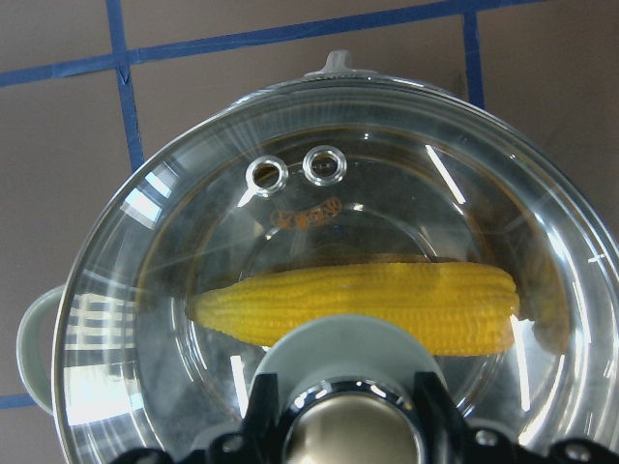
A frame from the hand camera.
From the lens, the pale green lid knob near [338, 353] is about 146mm away.
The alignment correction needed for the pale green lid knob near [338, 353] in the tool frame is 3mm left and 21mm up.
